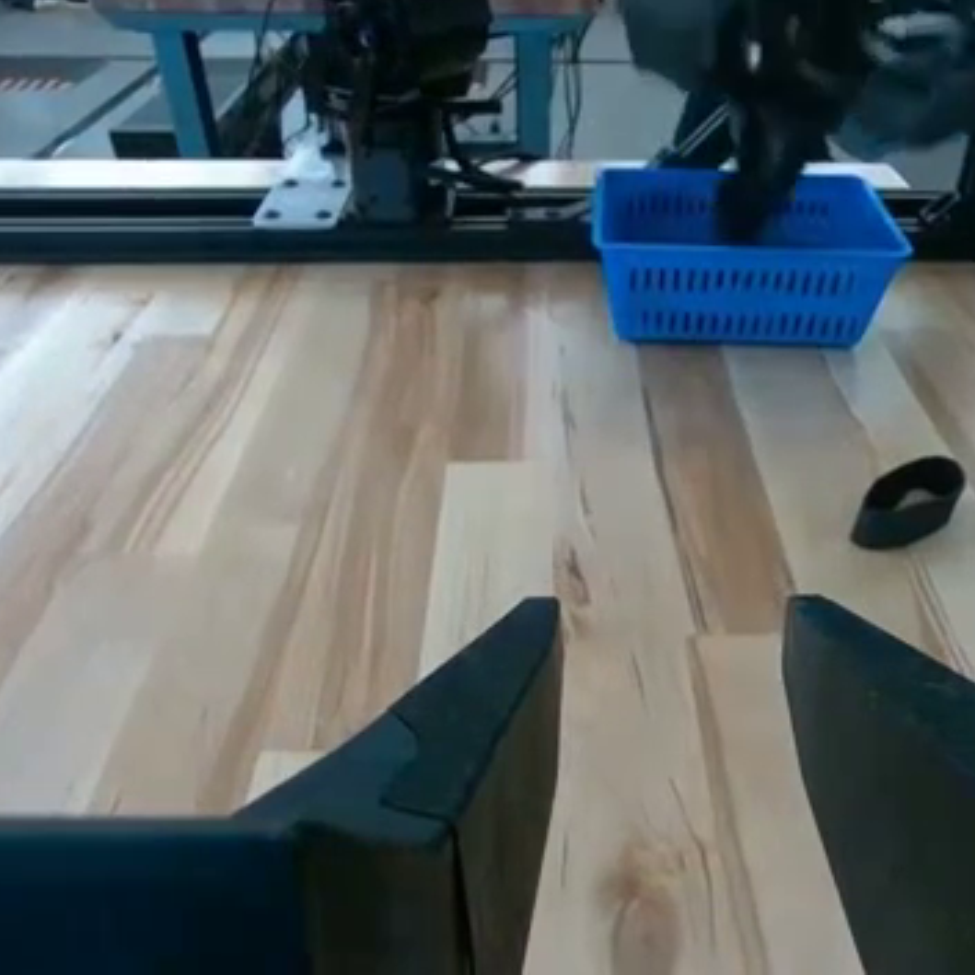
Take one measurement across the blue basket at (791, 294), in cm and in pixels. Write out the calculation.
True size ~ 14.4 cm
Edges: (601, 253), (905, 262)
Size in the image = sqrt((905 - 601)**2 + (262 - 253)**2) = 304 px
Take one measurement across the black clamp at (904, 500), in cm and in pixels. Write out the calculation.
True size ~ 2.8 cm
Edges: (890, 472), (922, 536)
Size in the image = sqrt((922 - 890)**2 + (536 - 472)**2) = 72 px
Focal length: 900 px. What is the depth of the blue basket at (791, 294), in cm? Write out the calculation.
Distance from the camera = focal length * true size / size in the image = 900 * 14.4 / 304 = 42.6 cm
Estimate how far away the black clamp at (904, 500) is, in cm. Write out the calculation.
Distance from the camera = focal length * true size / size in the image = 900 * 2.8 / 72 = 35.0 cm
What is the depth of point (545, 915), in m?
0.227
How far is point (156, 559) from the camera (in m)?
0.328
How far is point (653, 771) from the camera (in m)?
0.262
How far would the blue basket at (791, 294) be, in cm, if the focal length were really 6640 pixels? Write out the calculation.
Distance from the camera = focal length * true size / size in the image = 6640 * 14.4 / 304 = 314.5 cm
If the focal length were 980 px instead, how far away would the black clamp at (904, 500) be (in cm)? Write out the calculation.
Distance from the camera = focal length * true size / size in the image = 980 * 2.8 / 72 = 38.1 cm
